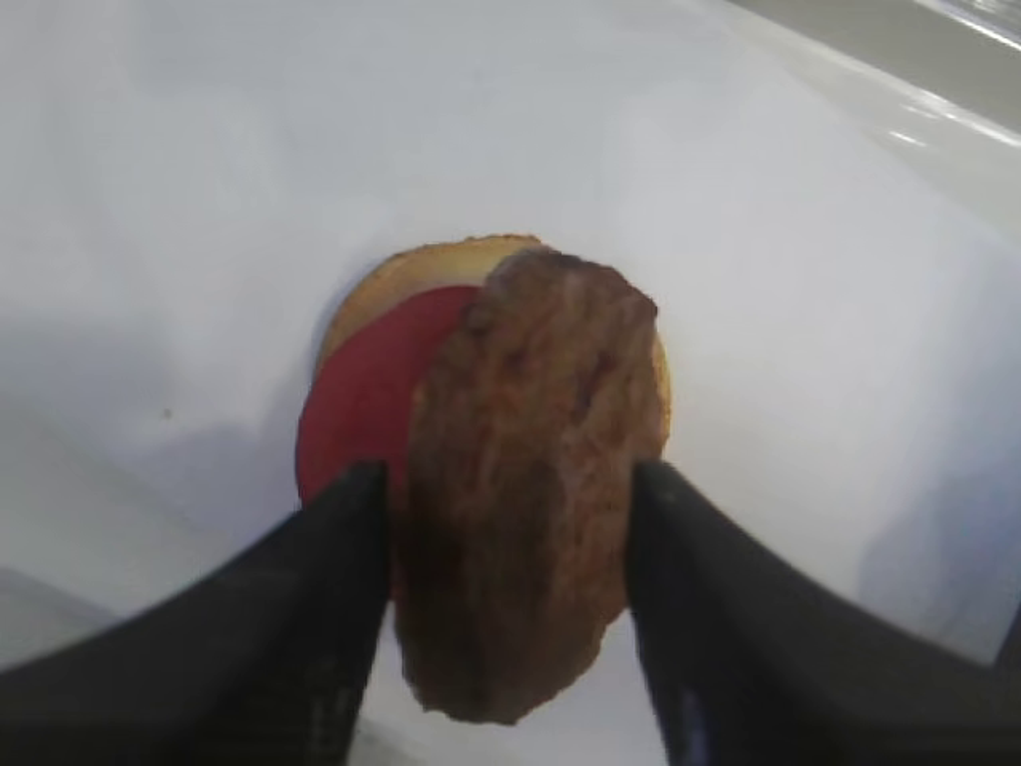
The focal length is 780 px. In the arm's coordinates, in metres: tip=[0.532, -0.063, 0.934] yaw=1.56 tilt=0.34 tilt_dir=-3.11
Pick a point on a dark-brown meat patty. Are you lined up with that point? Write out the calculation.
Dark-brown meat patty: at (527, 479)
Going straight down, the gripper lands at: (512, 518)
Gap right in the picture ≈ 0.002 m
Gap up in the picture ≈ 0.007 m
Picture right, in the arm's axes = (cos(yaw), sin(yaw)) = (cos(1.56), sin(1.56)) = (0.011, 1.000)
Picture up, in the arm's axes = (-sin(yaw), cos(yaw)) = (-1.000, 0.011)
Move = gap right × picture right + gap up × picture up = 0.002 × (0.011, 1.000) + 0.007 × (-1.000, 0.011) = (-0.007, 0.002) m
Target = tip + move = (0.532, -0.063) + (-0.007, 0.002) = (0.525, -0.061) m
Distance to move = √((-0.007)² + 0.002²) = 0.007 m
Lined up (within 0.02 m)? 0.007 < 0.02, so yes
